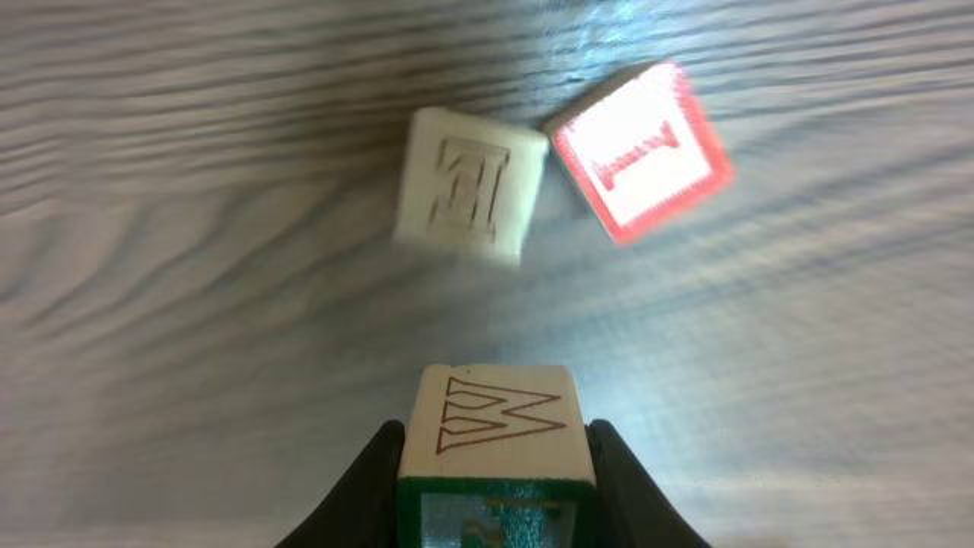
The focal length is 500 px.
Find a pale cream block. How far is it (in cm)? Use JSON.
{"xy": [475, 157], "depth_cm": 11.1}
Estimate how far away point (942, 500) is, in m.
0.177
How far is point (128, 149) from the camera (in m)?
0.142
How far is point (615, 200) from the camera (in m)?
0.112
